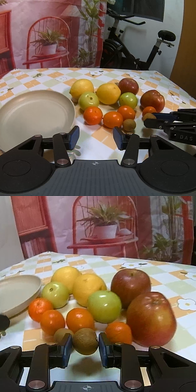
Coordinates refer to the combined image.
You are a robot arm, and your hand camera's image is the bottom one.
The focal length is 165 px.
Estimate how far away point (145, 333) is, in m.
0.161
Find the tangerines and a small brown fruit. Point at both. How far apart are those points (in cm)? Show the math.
Tangerines: at (79, 317), depth ~ 20.8 cm
Small brown fruit: at (85, 341), depth ~ 13.5 cm
Offset in the image plane ~ 1.4 cm
Depth offset = 20.8 - 13.5 = 7.3 cm
Total distance = sqrt(offset in the image plane**2 + depth offset**2) = sqrt(1.4**2 + 7.3**2) = 7.4 cm
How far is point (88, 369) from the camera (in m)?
0.169
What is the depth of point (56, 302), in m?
0.270
